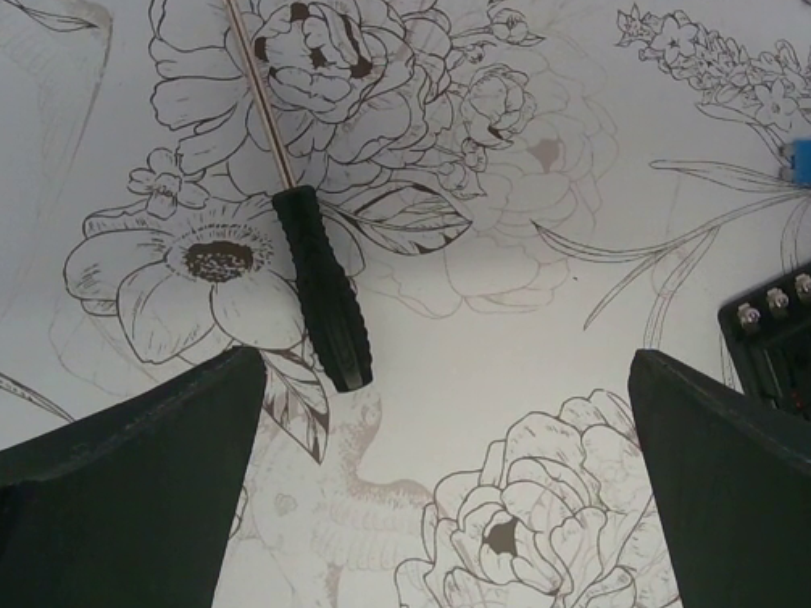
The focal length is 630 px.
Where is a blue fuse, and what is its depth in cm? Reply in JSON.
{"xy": [803, 154], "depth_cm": 27.0}
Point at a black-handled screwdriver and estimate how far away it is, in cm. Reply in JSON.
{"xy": [334, 323], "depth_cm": 21.9}
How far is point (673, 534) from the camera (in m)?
0.122
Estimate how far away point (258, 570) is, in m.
0.233
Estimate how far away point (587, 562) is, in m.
0.262
